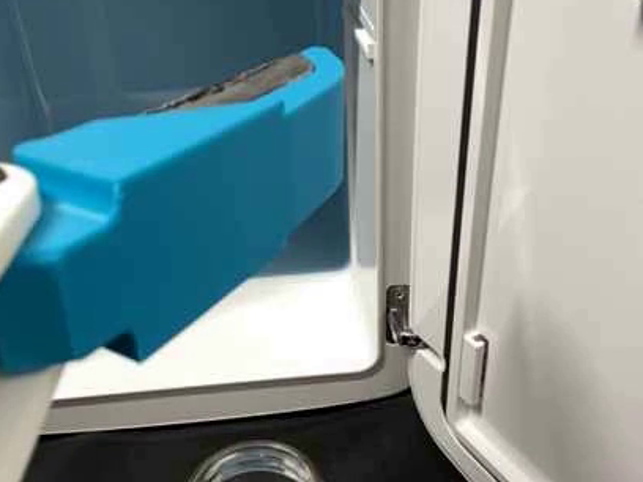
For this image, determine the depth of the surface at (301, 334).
The surface at (301, 334) sits about 375 mm away.
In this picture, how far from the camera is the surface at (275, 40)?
Its depth is about 451 mm.
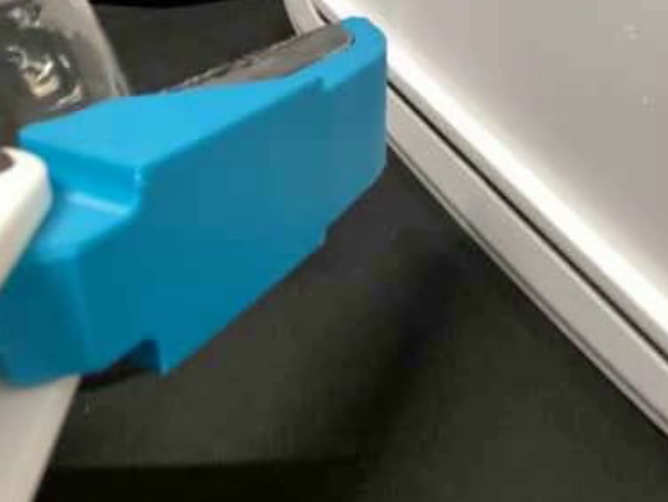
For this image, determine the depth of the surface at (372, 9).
The surface at (372, 9) sits about 263 mm away.
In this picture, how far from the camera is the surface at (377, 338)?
Its depth is about 224 mm.
